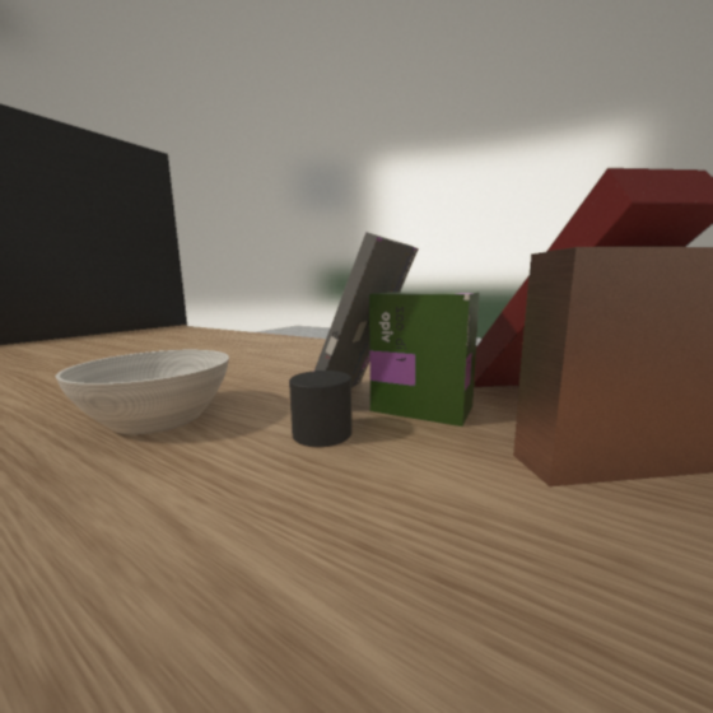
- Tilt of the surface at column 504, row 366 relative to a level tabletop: 41°
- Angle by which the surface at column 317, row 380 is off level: 0°
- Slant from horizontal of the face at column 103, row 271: 90°
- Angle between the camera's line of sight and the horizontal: 12°
